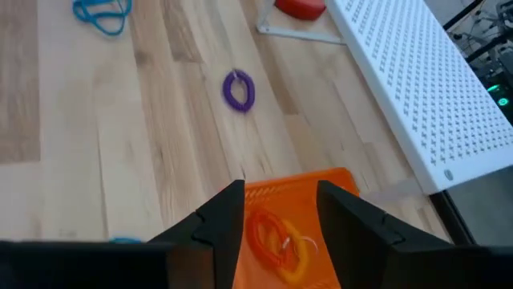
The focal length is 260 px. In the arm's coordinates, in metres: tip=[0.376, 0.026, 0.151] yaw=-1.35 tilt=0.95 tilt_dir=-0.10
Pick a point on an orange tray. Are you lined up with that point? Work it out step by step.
Orange tray: pixel (284, 196)
Going straight down, the gripper lands at: (196, 249)
Error right in the picture ≈ 0.084 m
Error up in the picture ≈ 0.056 m
Picture right, in the arm's axes = (cos(yaw), sin(yaw)) = (cos(-1.35), sin(-1.35)) = (0.219, -0.976)
Picture up, in the arm's axes = (-sin(yaw), cos(yaw)) = (0.976, 0.219)
Move = error right × picture right + error up × picture up = 0.084 × (0.219, -0.976) + 0.056 × (0.976, 0.219) = (0.073, -0.070) m
New position = tip + move = (0.376, 0.026) + (0.073, -0.070) = (0.449, -0.044) m
Length of the move = √(0.073² + (-0.070)²) = 0.101 m
Lined up (within 0.02 m)? 0.101 ≥ 0.02, so no
